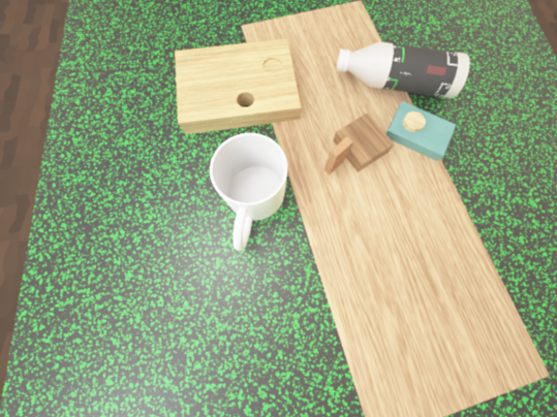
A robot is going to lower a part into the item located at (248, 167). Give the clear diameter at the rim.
7.8 cm
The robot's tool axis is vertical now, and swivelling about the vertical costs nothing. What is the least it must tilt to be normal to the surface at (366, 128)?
0 deg
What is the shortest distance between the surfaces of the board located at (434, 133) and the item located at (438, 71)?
1.7 cm
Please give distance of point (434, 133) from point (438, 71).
8.3 cm
